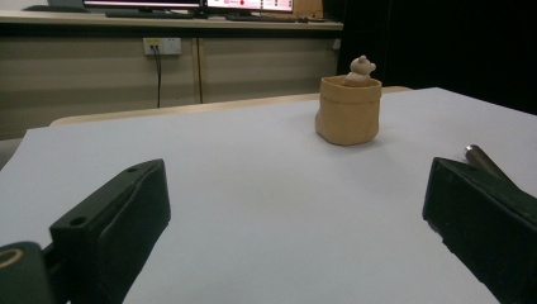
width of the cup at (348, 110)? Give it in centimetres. About 7.5 centimetres across.
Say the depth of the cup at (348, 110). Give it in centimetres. Roughly 33.0 centimetres.
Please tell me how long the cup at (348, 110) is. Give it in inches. Best guess, 4.4 inches.
